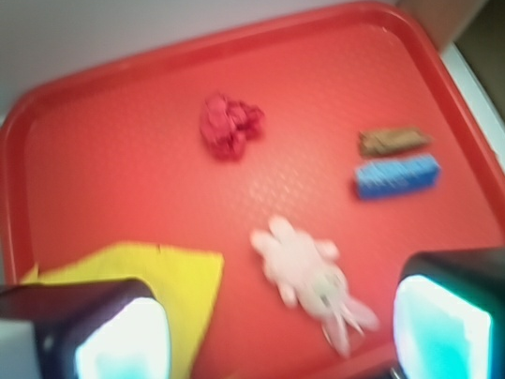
Input: How far is the blue block at (396,175) located from the red paper at (230,124)?
Output: Approx. 15.2 cm
Input: How broad is the red paper at (230,124)?
Output: Approx. 5.2 cm
Input: Give an estimate of the distance between the big red tray at (111,170) and the pink plush toy at (310,277).
Output: Approx. 20.0 cm
